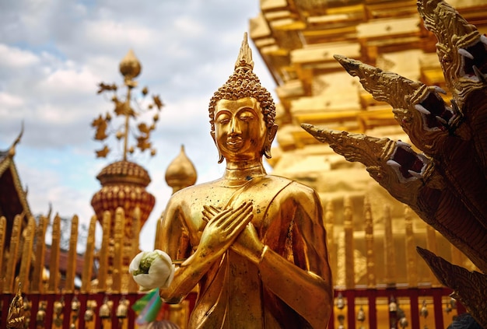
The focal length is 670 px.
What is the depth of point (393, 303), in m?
3.674
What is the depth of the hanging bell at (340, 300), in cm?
376.6
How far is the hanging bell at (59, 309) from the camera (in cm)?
405.5
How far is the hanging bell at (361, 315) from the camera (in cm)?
372.5
